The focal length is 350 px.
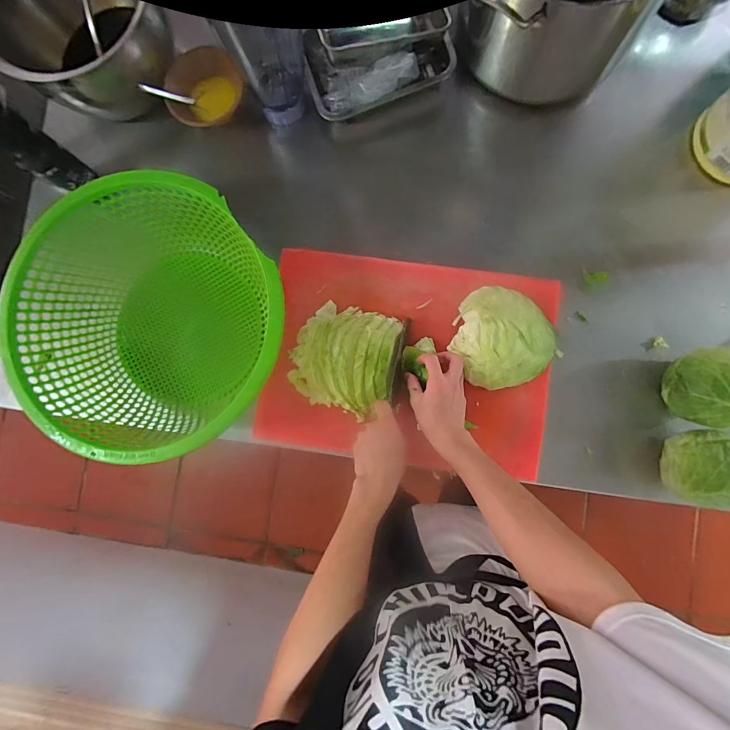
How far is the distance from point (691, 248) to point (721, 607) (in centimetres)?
166.3

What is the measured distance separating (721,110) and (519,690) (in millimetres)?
900

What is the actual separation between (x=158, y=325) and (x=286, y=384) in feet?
1.006

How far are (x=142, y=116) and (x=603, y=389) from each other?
3.607ft

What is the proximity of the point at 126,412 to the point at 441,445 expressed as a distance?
0.561m

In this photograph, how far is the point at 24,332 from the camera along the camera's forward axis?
569 millimetres

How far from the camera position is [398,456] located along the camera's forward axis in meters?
0.497

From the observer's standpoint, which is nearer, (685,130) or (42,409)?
(42,409)

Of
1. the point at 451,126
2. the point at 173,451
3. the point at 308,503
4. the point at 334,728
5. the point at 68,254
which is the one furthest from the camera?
the point at 308,503

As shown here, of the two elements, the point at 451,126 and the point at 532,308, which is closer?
the point at 532,308

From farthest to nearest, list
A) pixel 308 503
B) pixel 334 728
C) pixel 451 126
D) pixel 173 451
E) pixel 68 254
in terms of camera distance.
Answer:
pixel 308 503 > pixel 451 126 > pixel 68 254 > pixel 173 451 > pixel 334 728

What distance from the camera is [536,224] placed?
769 millimetres

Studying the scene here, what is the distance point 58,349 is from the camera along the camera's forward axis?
24.37 inches

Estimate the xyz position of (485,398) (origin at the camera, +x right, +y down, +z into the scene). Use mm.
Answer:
(210, 59, 608)

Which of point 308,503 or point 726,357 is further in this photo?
point 308,503

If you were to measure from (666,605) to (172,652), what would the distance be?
192.2cm

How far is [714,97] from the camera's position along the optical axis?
0.651 meters

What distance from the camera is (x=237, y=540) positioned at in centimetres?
158.4

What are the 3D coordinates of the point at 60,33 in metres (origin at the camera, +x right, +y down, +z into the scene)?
(-0.603, -0.655, 0.689)

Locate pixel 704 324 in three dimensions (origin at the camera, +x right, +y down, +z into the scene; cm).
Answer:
(60.6, -7.2, 62.2)

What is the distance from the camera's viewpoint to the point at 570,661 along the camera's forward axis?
10.08 inches

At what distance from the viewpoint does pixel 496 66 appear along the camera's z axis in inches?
25.59

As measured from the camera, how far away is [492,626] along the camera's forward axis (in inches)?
12.96
